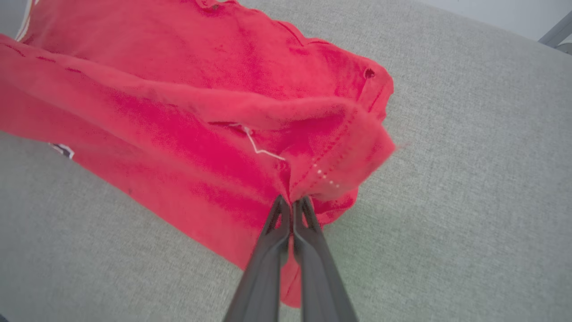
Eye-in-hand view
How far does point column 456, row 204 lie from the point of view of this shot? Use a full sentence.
The range from the camera to point column 456, row 204 is 170 mm.

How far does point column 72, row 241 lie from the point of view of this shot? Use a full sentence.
The range from the camera to point column 72, row 241 is 177 mm.

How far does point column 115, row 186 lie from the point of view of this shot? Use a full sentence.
The range from the camera to point column 115, row 186 is 180 mm.

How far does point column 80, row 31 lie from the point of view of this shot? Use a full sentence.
The range from the camera to point column 80, row 31 is 214 mm.

